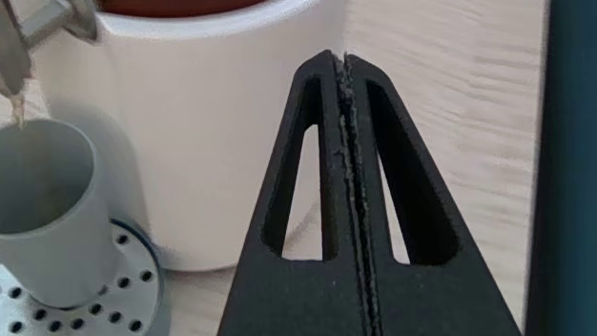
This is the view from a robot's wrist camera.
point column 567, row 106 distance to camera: 102.2 cm.
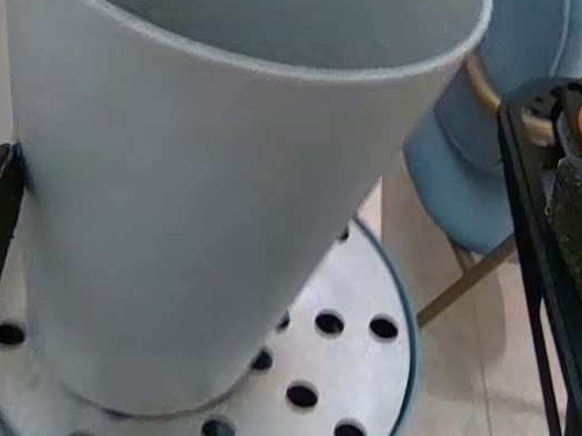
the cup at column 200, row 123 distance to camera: 9.5 cm.
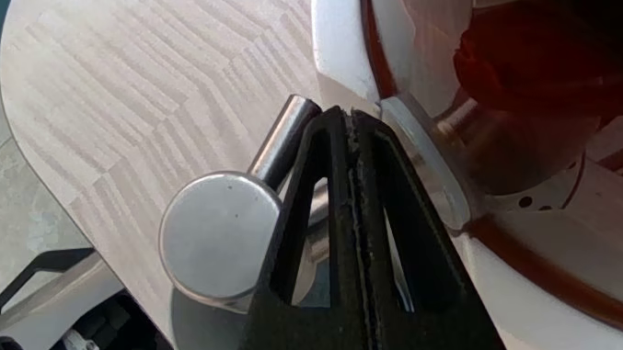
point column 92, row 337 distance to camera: 80.6 cm.
